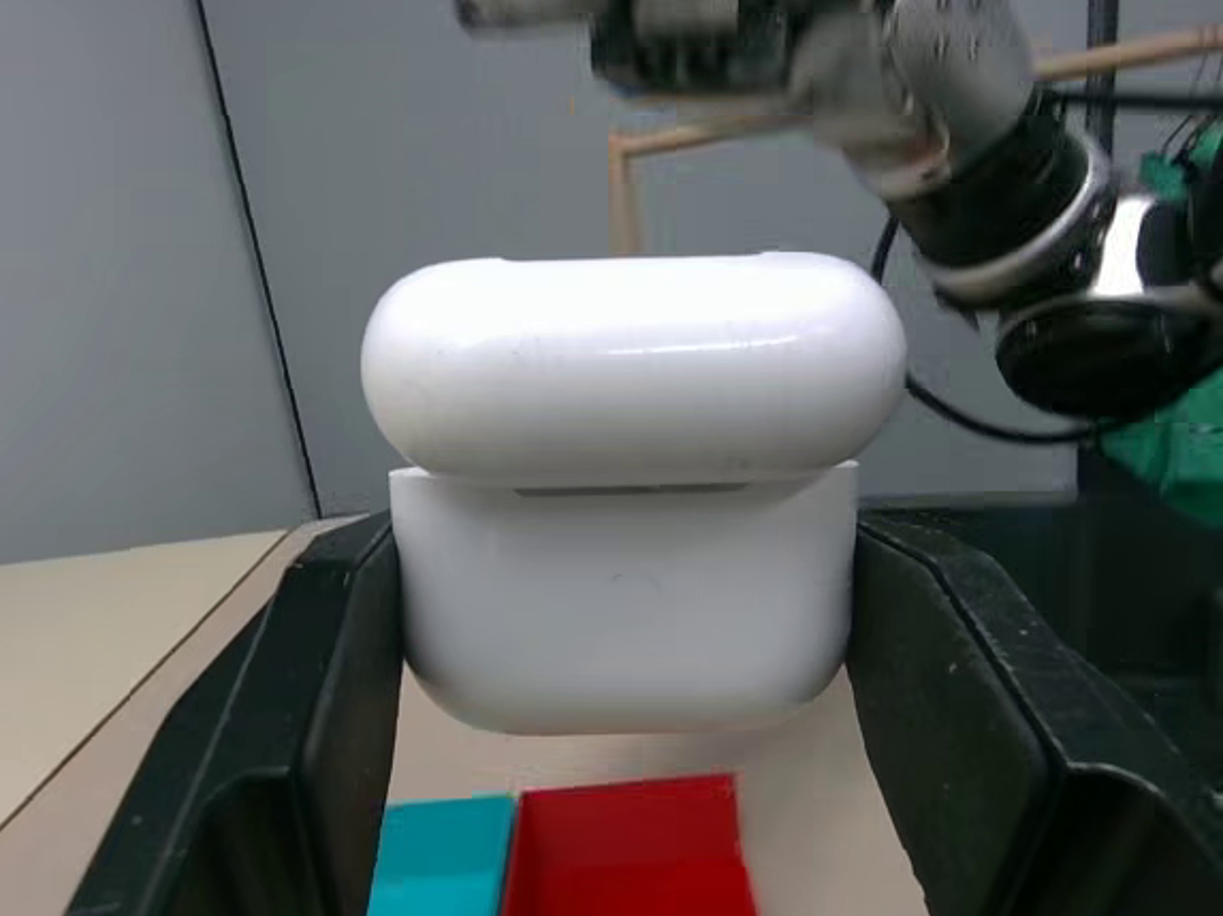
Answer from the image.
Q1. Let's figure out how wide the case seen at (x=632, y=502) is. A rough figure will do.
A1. 5 cm.

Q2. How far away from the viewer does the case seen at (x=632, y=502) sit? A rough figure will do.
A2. 8 cm.

